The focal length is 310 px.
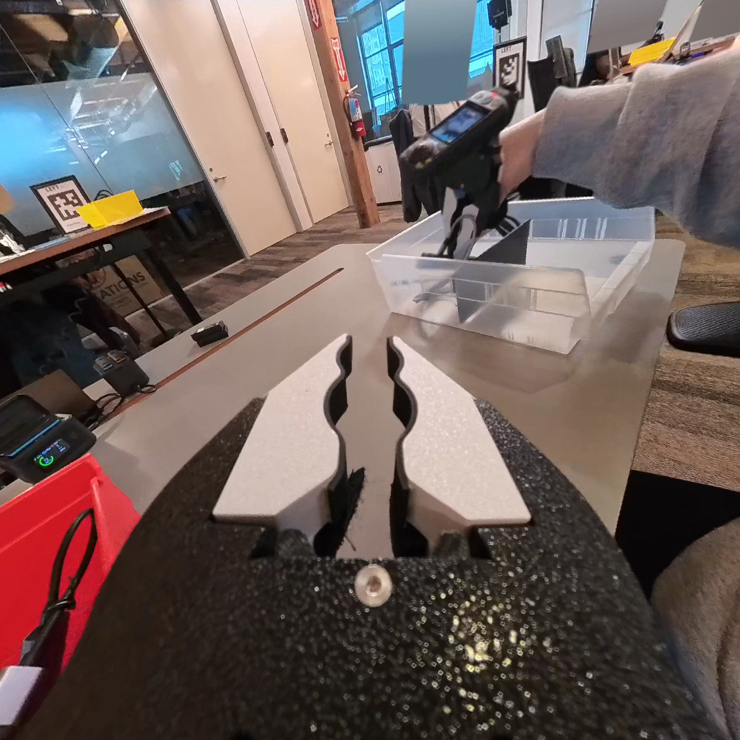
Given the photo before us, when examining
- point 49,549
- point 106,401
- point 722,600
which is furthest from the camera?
point 106,401

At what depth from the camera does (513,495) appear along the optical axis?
6.8 centimetres

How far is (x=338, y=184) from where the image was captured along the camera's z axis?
488.8 cm

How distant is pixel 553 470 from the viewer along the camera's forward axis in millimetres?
74

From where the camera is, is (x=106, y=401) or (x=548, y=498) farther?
(x=106, y=401)

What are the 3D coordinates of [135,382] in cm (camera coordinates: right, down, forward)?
(-38.4, 2.0, 50.8)

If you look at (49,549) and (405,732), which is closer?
(405,732)

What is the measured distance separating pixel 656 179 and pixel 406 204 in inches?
81.16

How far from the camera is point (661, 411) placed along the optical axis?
3.289ft

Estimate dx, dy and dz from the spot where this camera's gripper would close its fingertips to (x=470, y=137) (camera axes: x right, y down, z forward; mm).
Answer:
(98, -213, 153)

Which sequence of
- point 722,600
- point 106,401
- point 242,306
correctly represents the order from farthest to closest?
point 242,306, point 106,401, point 722,600

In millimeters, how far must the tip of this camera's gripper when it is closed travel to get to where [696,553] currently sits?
315

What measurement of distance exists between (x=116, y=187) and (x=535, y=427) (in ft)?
13.685

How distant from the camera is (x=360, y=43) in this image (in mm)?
4325

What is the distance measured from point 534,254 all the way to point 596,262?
8.5cm

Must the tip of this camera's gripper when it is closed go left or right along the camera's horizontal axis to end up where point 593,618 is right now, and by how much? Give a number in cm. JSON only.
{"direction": "right", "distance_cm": 3.5}

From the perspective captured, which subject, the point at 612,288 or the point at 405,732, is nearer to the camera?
the point at 405,732

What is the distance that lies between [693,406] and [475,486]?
4.481 feet

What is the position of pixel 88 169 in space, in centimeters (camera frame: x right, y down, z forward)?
(-256.2, -182.8, 282.9)

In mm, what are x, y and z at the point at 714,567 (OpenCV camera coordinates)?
(246, 141, 222)

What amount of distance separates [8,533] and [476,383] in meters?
0.399

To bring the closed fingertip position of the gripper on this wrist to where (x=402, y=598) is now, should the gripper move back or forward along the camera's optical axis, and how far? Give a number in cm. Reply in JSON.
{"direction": "back", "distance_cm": 10.4}

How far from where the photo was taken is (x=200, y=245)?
144.71 inches

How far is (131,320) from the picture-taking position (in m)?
3.159

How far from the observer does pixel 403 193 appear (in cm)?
205.2

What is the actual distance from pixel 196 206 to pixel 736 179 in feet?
14.282

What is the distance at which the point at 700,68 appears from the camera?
237 millimetres
